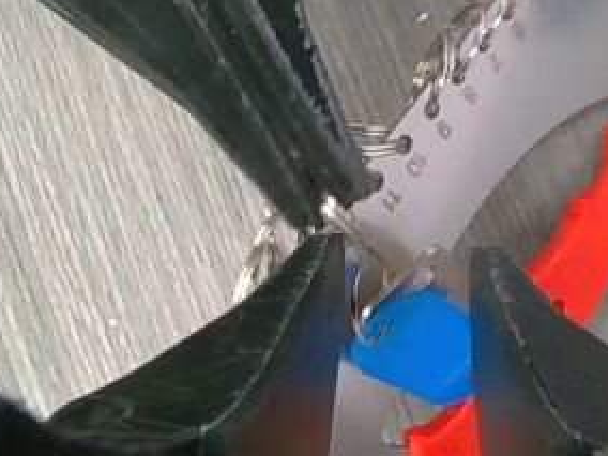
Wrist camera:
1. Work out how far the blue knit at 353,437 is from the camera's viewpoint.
no blue knit in this image
2. Please estimate how far pixel 604,165 lies from pixel 294,377.
14.3 centimeters
3. How far apart are the curved metal plate at 489,114 and pixel 178,435 in real space, point to point?
14.4 centimeters
4. Verify: pixel 275,155 has smaller depth from the camera than pixel 125,185.
yes
